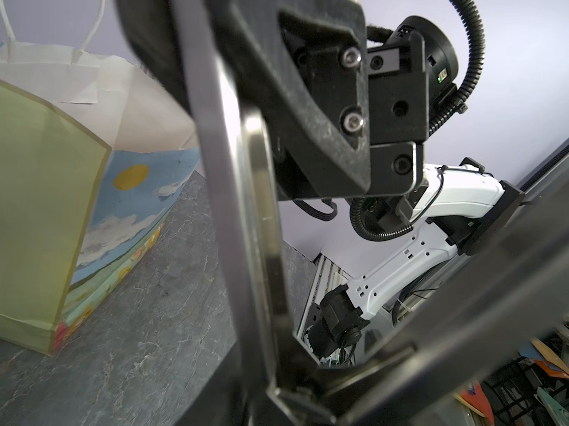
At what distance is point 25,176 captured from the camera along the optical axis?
8.29 inches

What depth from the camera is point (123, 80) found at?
1.118 feet

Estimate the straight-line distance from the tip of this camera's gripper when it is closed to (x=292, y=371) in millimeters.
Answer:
25

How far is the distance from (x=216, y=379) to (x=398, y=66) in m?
0.125

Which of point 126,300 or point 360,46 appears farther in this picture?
point 126,300

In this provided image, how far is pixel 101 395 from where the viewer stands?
30.1 cm

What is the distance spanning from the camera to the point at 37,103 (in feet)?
0.617

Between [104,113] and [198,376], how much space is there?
1.210 ft

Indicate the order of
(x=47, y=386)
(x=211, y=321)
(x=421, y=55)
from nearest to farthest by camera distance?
(x=421, y=55)
(x=47, y=386)
(x=211, y=321)

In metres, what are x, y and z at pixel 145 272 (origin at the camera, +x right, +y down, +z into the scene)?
(-0.233, 0.094, 0.435)

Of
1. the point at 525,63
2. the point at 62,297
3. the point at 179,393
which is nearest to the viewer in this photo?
the point at 62,297

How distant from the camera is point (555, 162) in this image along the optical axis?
499 millimetres

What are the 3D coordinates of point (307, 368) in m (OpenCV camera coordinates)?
(0.007, 0.043, 0.072)

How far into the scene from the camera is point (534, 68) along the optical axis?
1.531 ft

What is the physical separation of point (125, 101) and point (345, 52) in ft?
1.276

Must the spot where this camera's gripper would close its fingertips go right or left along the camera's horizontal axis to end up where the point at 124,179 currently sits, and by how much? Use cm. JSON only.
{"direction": "left", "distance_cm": 14.3}

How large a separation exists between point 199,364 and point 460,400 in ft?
2.274

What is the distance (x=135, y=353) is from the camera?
0.345 m

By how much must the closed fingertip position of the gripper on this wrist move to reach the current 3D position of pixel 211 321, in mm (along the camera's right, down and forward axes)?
(-132, 126, 336)

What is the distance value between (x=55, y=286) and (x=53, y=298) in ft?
0.053

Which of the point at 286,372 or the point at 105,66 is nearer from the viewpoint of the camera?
the point at 286,372

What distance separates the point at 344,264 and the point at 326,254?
0.221 feet

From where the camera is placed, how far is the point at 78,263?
23.9 centimetres

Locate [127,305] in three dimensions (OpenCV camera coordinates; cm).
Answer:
(-23.1, 12.9, 38.3)

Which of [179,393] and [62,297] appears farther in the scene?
[179,393]

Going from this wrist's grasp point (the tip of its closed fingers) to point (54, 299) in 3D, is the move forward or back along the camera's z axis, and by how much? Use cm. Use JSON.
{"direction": "forward", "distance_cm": 16.4}

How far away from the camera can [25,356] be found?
29.4 centimetres
